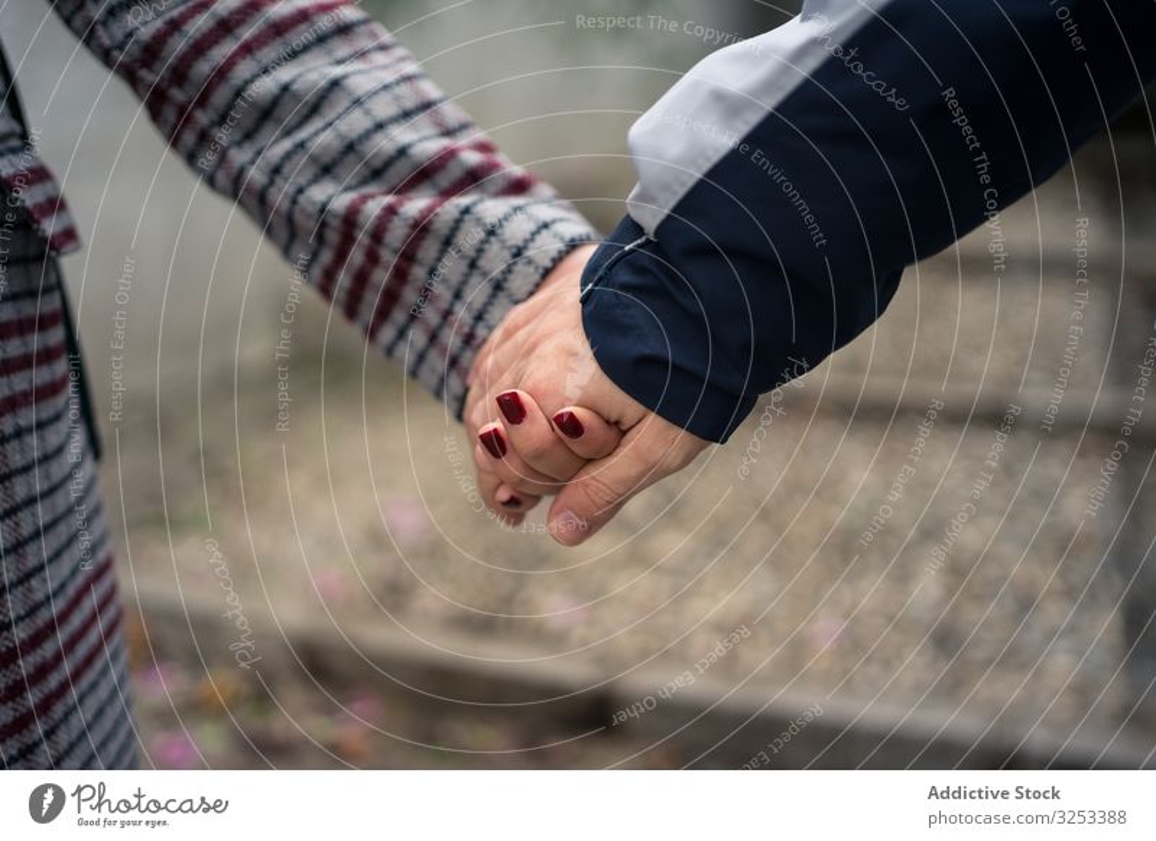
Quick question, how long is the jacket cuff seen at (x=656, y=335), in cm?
It's 10.5 centimetres long.
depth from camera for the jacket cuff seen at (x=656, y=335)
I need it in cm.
It's about 77.1 centimetres away.
